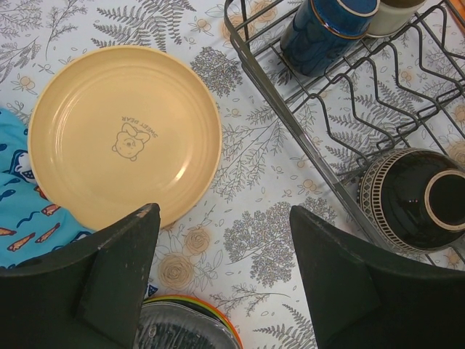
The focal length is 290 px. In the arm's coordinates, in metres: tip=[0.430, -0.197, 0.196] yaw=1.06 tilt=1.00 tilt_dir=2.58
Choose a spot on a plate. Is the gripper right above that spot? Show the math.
Plate: at (125, 126)
Going straight down, the gripper lands at: (215, 212)
Gap right in the image: about -0.102 m
Gap up in the image: about 0.093 m
Image right, in the arm's axes = (cos(yaw), sin(yaw)) = (cos(1.06), sin(1.06)) = (0.489, 0.872)
Image up, in the arm's axes = (-sin(yaw), cos(yaw)) = (-0.872, 0.489)
Move = gap right * image right + gap up * image up = -0.102 * (0.489, 0.872) + 0.093 * (-0.872, 0.489) = (-0.131, -0.043) m
Target = tip + move = (0.430, -0.197) + (-0.131, -0.043) = (0.299, -0.240) m
Length of the move = sqrt((-0.131)^2 + (-0.043)^2) = 0.138 m
Lined up (within 0.02 m)? 0.138 >= 0.02, so no
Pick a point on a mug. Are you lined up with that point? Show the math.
Mug: at (327, 27)
Going straight down, the gripper lands at: (215, 212)
Gap right in the image: about 0.092 m
Gap up in the image: about 0.158 m
Image right, in the arm's axes = (cos(yaw), sin(yaw)) = (cos(1.06), sin(1.06)) = (0.489, 0.872)
Image up, in the arm's axes = (-sin(yaw), cos(yaw)) = (-0.872, 0.489)
Move = gap right * image right + gap up * image up = 0.092 * (0.489, 0.872) + 0.158 * (-0.872, 0.489) = (-0.093, 0.157) m
Target = tip + move = (0.430, -0.197) + (-0.093, 0.157) = (0.337, -0.040) m
Length of the move = sqrt((-0.093)^2 + 0.157^2) = 0.182 m
Lined up (within 0.02 m)? 0.182 >= 0.02, so no
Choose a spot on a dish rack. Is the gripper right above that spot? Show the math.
Dish rack: at (289, 92)
Going straight down, the gripper lands at: (215, 212)
Gap right in the image: about 0.086 m
Gap up in the image: about 0.140 m
Image right, in the arm's axes = (cos(yaw), sin(yaw)) = (cos(1.06), sin(1.06)) = (0.489, 0.872)
Image up, in the arm's axes = (-sin(yaw), cos(yaw)) = (-0.872, 0.489)
Move = gap right * image right + gap up * image up = 0.086 * (0.489, 0.872) + 0.140 * (-0.872, 0.489) = (-0.080, 0.143) m
Target = tip + move = (0.430, -0.197) + (-0.080, 0.143) = (0.350, -0.054) m
Length of the move = sqrt((-0.080)^2 + 0.143^2) = 0.164 m
Lined up (within 0.02 m)? 0.164 >= 0.02, so no
